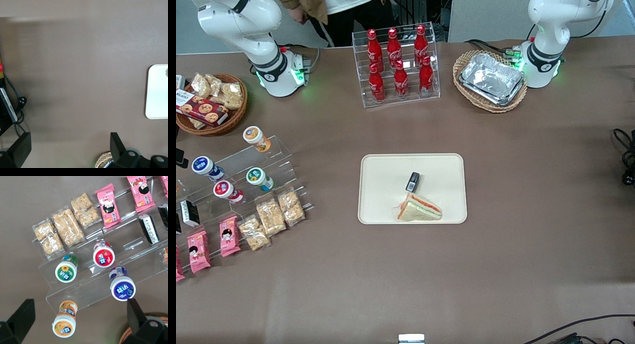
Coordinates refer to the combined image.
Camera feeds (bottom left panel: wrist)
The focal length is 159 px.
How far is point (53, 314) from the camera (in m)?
0.63
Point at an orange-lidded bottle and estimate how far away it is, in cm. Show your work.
Position in the image: (64, 321)
Edge pixels: (55, 318), (76, 320)
Apparent span = √((76 − 55)² + (320 − 318)²) = 21 px
Real span ≈ 5.0 cm
Distance = focal length × real span ÷ apparent span = 159 × 5.0 ÷ 21 = 37.9 cm
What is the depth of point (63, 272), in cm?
40.9
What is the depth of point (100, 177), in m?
0.52
